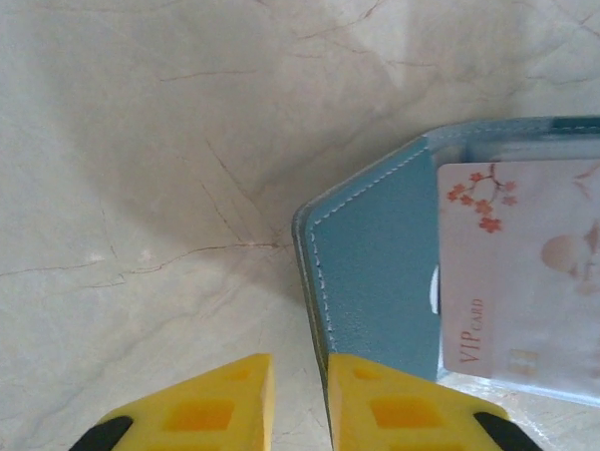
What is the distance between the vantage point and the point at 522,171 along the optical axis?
10.5cm

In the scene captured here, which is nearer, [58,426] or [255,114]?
[255,114]

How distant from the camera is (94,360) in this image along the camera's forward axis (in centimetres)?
12.6

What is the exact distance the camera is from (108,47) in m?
0.09

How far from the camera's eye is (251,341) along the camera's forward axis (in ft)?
0.45

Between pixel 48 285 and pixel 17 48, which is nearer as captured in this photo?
pixel 17 48

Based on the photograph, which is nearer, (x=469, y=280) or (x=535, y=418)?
(x=469, y=280)

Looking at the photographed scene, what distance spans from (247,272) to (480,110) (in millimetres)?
89

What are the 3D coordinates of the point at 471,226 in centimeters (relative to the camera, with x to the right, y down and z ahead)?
(5.1, 0.0, 11.7)

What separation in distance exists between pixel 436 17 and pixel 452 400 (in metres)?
0.10

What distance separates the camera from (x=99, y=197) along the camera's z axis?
0.349 feet

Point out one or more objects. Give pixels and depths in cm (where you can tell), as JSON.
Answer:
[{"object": "clear glossy sleeve", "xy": [503, 134]}, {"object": "card holder", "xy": [375, 255]}, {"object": "table", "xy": [136, 134], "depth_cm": 10.2}, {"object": "credit cards", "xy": [543, 284]}]

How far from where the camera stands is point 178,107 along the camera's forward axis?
10.2 cm

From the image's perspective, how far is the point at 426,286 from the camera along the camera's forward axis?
12.5 cm

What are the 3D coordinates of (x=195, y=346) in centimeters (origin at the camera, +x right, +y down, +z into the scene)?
(-3.5, 4.1, 13.3)

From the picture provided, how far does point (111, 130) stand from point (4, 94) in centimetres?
2.4

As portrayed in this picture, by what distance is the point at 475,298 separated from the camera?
12.5cm

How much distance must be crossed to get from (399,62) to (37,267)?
11.8cm
